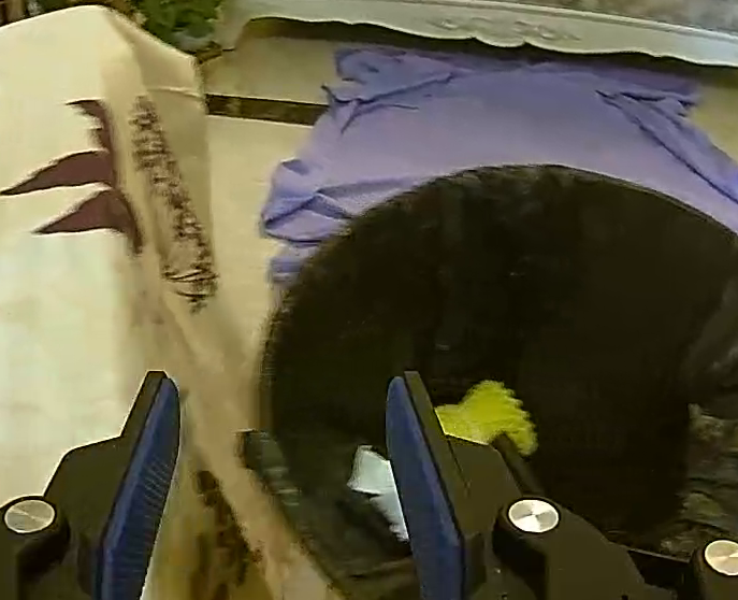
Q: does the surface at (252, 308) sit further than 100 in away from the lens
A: no
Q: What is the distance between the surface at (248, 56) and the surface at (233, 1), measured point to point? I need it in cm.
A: 16.7
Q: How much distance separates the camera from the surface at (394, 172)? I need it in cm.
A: 130.8
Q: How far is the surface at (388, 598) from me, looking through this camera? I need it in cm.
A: 21.8
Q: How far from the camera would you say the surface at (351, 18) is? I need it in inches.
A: 65.5
